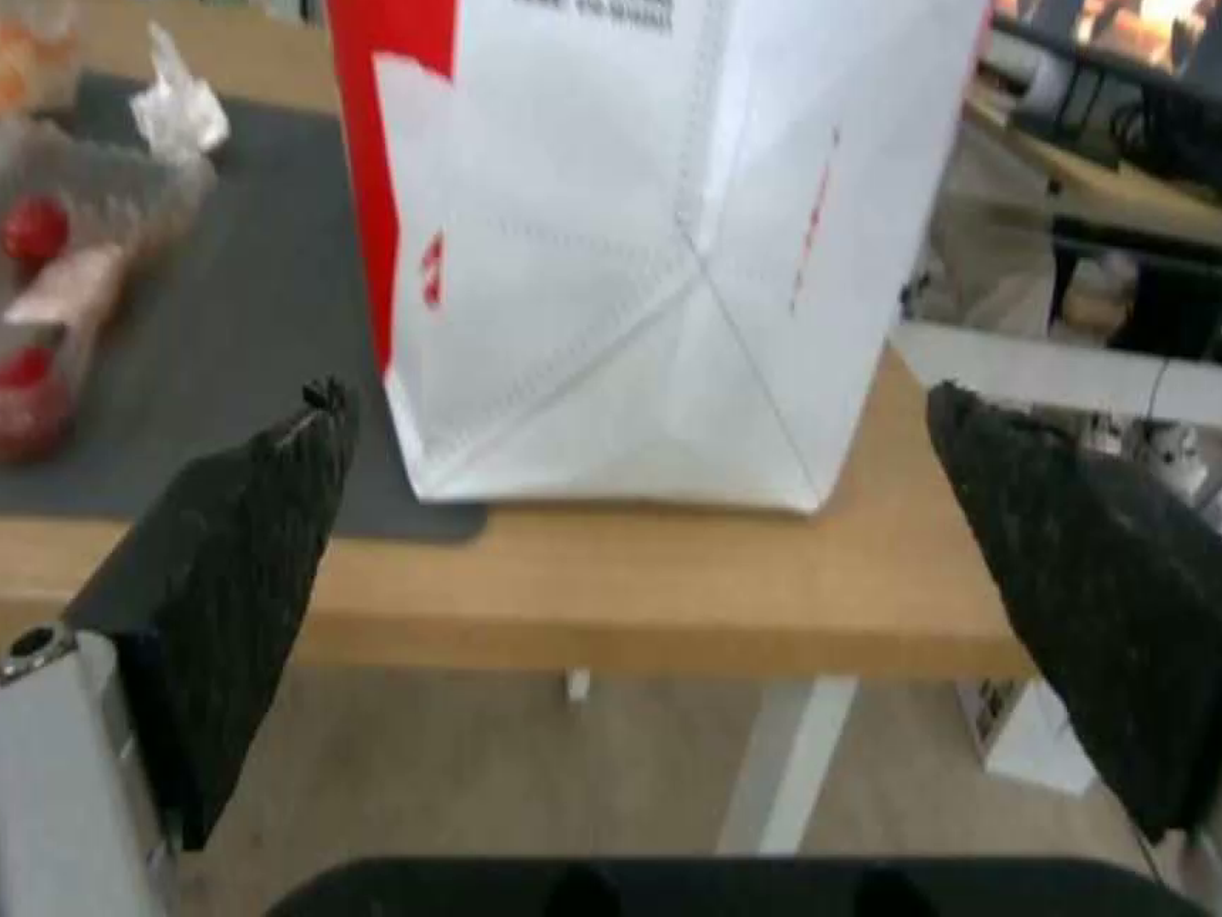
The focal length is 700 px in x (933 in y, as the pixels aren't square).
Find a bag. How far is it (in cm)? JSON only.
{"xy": [647, 178], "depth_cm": 26.7}
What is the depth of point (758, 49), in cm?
25.4
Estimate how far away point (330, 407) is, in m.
0.12
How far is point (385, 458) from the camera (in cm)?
33.3
